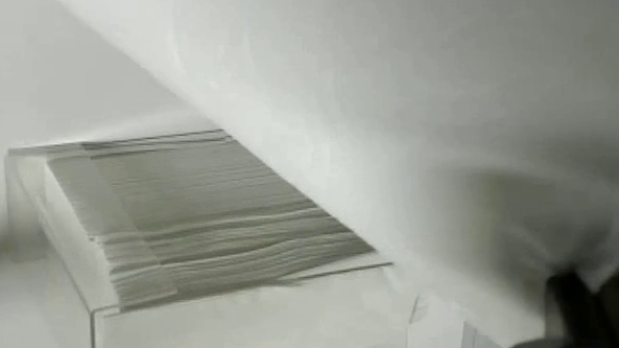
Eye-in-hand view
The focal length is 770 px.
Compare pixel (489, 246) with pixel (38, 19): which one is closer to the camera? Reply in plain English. That's pixel (489, 246).
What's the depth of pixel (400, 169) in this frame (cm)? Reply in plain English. Pixel (400, 169) sits about 17 centimeters away.
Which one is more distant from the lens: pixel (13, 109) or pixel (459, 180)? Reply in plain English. Pixel (13, 109) is farther.
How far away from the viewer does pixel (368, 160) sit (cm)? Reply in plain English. The depth is 17 centimeters.
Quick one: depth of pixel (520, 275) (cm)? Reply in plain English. About 16 centimeters.
